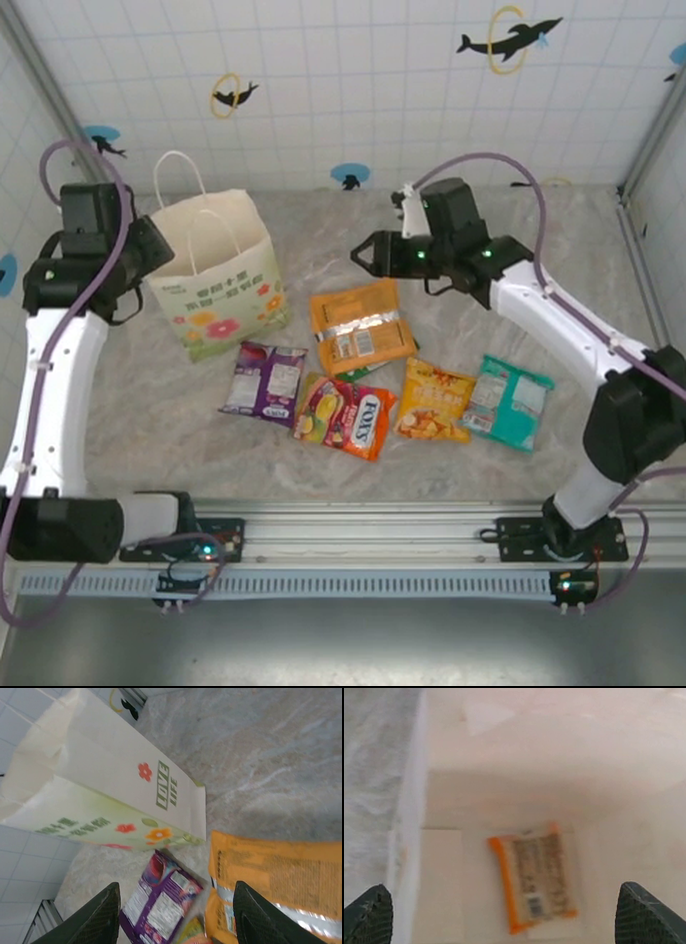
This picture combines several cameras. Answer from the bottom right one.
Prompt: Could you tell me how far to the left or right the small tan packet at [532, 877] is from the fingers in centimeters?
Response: right: 3.2 centimeters

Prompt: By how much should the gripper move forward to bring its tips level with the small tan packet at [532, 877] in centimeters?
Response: ~24.7 centimeters

